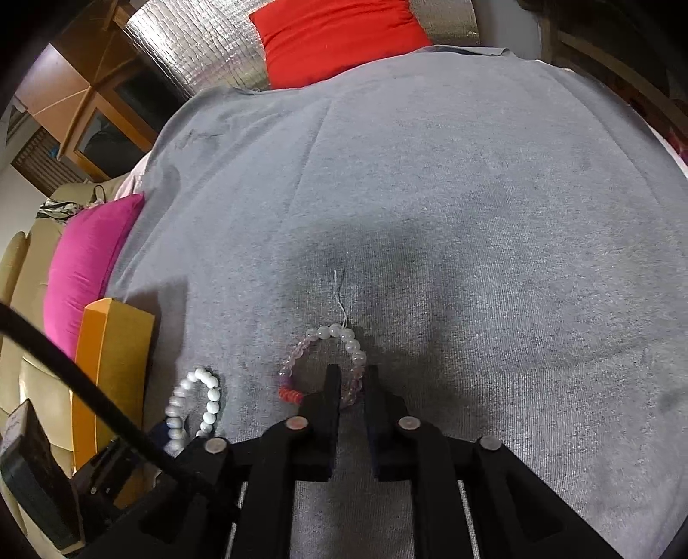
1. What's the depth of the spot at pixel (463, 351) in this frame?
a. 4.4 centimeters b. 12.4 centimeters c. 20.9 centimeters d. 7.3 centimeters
b
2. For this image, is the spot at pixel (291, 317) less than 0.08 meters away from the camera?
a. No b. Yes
a
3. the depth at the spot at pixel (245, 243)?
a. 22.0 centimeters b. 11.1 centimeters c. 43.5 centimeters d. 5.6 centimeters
a
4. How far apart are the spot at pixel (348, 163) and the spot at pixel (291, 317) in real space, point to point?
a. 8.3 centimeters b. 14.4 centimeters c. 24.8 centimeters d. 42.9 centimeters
b
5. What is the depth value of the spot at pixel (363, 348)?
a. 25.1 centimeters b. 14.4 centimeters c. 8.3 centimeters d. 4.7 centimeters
b
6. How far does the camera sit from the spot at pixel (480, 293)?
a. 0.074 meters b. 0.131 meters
b
